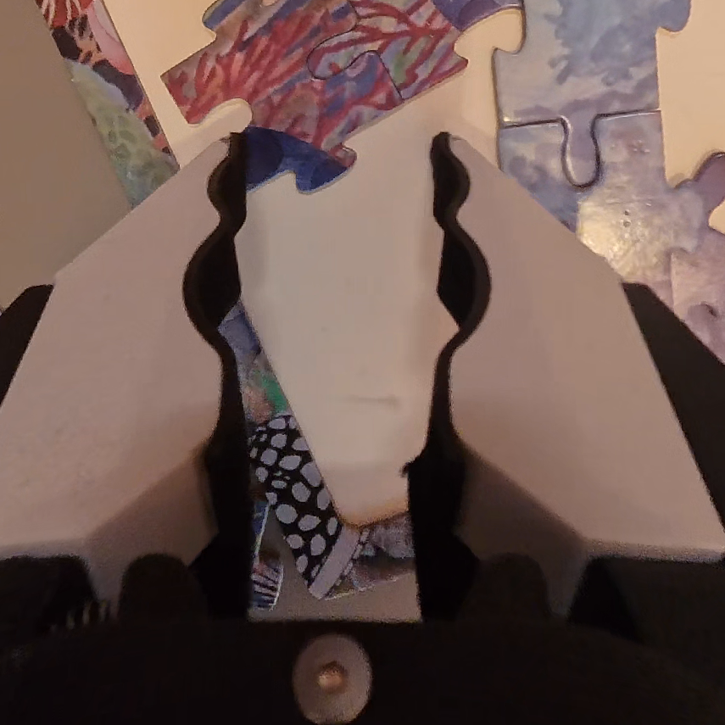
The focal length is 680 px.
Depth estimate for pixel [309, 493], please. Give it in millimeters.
185 mm

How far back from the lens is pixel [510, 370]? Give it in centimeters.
8.3 cm

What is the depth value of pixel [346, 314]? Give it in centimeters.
16.6 cm

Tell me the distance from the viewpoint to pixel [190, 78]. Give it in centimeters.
14.8 cm

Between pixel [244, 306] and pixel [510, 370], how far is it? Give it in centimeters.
9.8 cm

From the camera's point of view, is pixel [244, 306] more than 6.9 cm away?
yep

